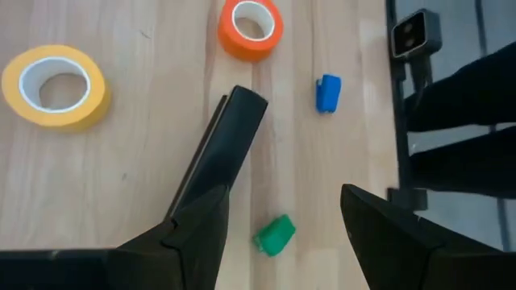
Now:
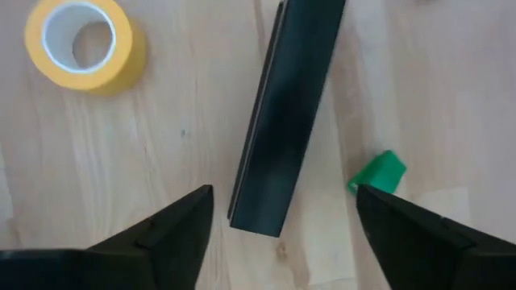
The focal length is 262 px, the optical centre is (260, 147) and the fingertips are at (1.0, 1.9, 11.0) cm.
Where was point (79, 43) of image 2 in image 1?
[46, 86]
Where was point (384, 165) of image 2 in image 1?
[280, 225]
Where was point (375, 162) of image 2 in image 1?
[274, 222]
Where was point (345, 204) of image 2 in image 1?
[249, 254]
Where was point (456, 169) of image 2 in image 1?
[331, 235]
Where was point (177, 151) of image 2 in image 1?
[114, 192]
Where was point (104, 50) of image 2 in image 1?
[73, 97]
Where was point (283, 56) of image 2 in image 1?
[218, 134]
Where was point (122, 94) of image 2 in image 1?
[76, 133]
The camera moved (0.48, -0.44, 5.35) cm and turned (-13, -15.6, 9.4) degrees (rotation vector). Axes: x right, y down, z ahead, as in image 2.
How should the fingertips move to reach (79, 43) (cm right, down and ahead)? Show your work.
In image 1: (46, 86)
Lens distortion: small
Corrected for the turn = (46, 86) rotated by (13, 15.6, -9.4) degrees = (126, 63)
Parallax in x = 126 − 79 = 47 px
Pixels from centre = 126 − 260 = -134 px
Depth = (focal length × move right − pixels from centre × move ahead) / parallax = (262 × 0.48 − (-134) × 5.35) / 47 = (125.76 − (-716.9)) / 47 = 842.66 / 47 = 17.9 cm
Right of the camera ≈ -12.5 cm
Down from the camera ≈ -7.3 cm
Offset = (right, down, depth) − fingertips = (-12.5, -7.3, 17.9) − (1.0, 1.9, 11.0) = (-13.5, -9.2, 6.9) cm
Between the fingers? no
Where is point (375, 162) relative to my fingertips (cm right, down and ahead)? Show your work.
In image 1: (274, 222)
Lens distortion: small
Corrected for the turn = (274, 222) rotated by (13, 15.6, -9.4) degrees = (354, 154)
Parallax in x = 354 − 375 = -21 px
Pixels from centre = 354 − 260 = 94 px
Depth = (focal length × move right − pixels from centre × move ahead) / parallax = (262 × 0.48 − 94 × 5.35) / (-21) = (125.76 − 502.9) / (-21) = -377.14 / (-21) = 18.0 cm
Right of the camera = (x − centre x) × depth / focal length = (375 − 260) × 18.0 / 262 = 7.9 cm
Down from the camera = (y − centre y) × depth / focal length = (162 − 147) × 18.0 / 262 = 1.0 cm
Offset = (right, down, depth) − fingertips = (7.9, 1.0, 18.0) − (1.0, 1.9, 11.0) = (6.9, -0.9, 7.0) cm
Between the fingers? no
